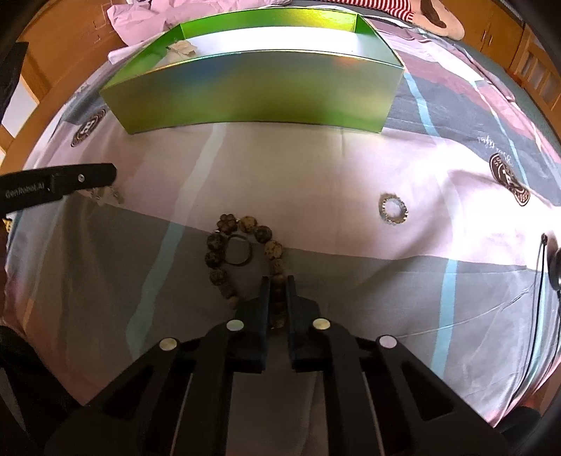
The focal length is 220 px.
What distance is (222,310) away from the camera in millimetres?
123

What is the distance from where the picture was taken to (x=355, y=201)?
0.144 metres

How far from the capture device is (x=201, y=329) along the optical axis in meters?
0.119

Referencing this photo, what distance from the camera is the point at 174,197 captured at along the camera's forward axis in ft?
0.509

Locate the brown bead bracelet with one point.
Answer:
(245,256)

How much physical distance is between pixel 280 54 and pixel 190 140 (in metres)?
0.111

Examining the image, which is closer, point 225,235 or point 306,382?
point 306,382

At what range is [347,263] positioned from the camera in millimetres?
129

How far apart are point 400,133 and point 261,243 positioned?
0.534ft

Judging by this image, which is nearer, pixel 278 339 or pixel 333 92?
pixel 278 339

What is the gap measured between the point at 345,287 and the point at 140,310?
0.141 meters

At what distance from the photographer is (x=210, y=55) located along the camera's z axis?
114mm

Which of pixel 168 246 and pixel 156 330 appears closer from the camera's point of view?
pixel 156 330

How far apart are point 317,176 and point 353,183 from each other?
27 millimetres

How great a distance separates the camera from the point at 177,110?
165 mm

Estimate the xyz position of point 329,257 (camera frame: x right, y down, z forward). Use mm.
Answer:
(32, 18, 132)

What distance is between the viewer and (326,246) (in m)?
0.134

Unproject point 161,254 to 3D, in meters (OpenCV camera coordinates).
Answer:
(-0.083, 0.019, 0.139)
